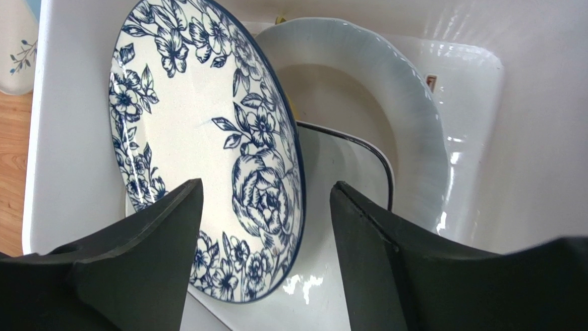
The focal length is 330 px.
Would the gripper be moving toward the floral plate @ (204,142) if it traveled left? Yes.
Which lateral direction should the end effector move to line up with the pale ribbed plate @ (402,111)? right
Would the fingertips overshoot the level of the floral plate @ (204,142) were the gripper moved 10 cm forward along its axis? Yes.
Does the gripper undershoot the pale ribbed plate @ (402,111) with its fingertips when it advances 10 cm in its pointing direction? No.
